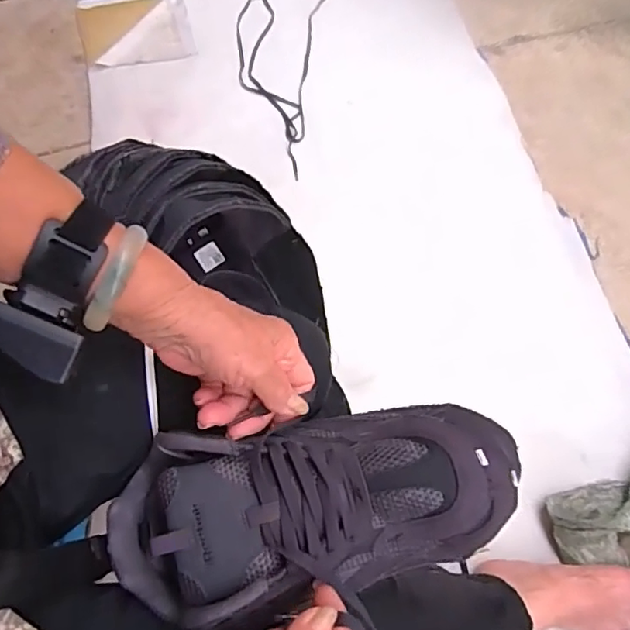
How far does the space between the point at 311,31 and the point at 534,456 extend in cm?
88.2

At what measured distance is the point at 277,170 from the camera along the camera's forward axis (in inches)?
37.97

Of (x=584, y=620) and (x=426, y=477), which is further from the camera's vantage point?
(x=584, y=620)

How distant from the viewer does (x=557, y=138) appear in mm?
1023

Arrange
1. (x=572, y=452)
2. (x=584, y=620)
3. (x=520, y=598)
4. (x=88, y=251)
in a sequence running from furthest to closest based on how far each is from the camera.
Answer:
(x=572, y=452), (x=584, y=620), (x=520, y=598), (x=88, y=251)

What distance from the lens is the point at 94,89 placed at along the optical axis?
1038mm

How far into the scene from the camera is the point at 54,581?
343mm

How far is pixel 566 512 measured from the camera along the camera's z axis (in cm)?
71.8

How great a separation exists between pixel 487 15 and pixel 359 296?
662 mm

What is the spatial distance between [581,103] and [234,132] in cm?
63.4

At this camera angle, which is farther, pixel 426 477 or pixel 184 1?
pixel 184 1

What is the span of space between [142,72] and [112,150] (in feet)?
1.980

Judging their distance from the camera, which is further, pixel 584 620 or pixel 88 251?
pixel 584 620

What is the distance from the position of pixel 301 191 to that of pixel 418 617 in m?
0.680

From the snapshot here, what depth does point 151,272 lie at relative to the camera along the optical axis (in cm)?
30.2

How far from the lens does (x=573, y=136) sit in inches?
40.34

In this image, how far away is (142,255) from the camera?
0.301 metres

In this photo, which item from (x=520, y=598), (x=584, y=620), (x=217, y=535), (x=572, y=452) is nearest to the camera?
(x=217, y=535)

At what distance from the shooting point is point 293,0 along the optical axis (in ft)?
3.748

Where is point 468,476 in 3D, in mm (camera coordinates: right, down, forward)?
(91, 99, 350)

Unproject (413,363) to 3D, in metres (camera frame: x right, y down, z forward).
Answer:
(0.130, 0.067, 0.786)

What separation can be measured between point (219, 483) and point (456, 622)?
0.264 metres

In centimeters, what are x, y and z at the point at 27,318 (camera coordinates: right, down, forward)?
(-15.9, 0.2, 28.7)
